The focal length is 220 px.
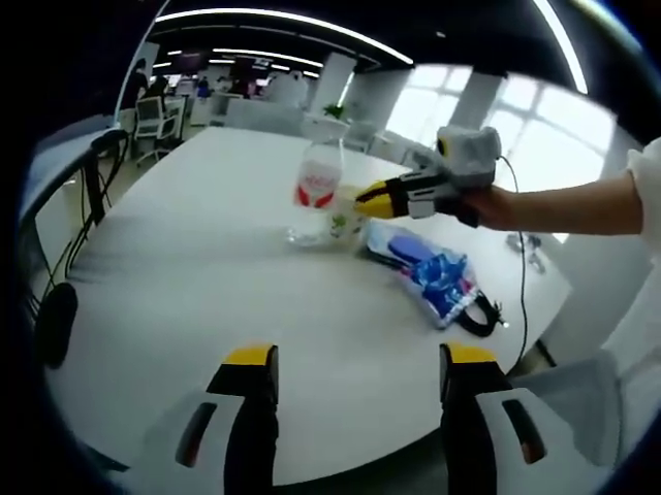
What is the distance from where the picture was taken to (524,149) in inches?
69.61

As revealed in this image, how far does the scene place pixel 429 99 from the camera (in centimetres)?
300.2

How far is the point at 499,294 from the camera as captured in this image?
42.1 cm

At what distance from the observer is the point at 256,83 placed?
225.5 centimetres

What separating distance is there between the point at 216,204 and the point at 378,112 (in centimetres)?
504.6

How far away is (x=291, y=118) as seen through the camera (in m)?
1.00

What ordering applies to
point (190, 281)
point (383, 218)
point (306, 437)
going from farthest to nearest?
1. point (383, 218)
2. point (190, 281)
3. point (306, 437)

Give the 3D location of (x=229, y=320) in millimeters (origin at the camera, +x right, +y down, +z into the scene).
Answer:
(-117, 64, 182)

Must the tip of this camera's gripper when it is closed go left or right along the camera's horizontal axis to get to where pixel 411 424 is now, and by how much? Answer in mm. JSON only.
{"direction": "right", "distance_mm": 60}

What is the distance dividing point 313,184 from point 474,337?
31.8cm

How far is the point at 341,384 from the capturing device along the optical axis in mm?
174

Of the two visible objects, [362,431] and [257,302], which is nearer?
[362,431]

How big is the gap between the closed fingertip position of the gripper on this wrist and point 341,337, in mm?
99

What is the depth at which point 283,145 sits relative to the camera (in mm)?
749

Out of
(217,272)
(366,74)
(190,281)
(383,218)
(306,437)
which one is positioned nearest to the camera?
(306,437)

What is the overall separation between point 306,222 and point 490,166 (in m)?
0.25

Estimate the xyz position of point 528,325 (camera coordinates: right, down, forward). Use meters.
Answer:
(0.410, 0.164, 0.365)

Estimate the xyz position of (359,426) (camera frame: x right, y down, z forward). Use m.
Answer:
(0.008, 0.147, 0.145)

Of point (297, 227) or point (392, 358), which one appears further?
point (297, 227)

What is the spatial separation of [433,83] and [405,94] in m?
0.74

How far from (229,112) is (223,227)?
3.150 feet

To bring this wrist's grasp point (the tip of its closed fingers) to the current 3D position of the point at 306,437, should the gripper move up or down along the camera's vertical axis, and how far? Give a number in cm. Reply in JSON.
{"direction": "down", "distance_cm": 9.3}

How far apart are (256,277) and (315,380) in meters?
0.13

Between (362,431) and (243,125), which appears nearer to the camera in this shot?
(362,431)

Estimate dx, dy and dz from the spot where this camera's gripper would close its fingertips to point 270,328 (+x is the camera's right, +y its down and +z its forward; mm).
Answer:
(-76, 22, 70)

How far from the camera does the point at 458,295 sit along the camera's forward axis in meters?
0.31

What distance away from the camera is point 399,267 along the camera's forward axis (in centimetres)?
35.7
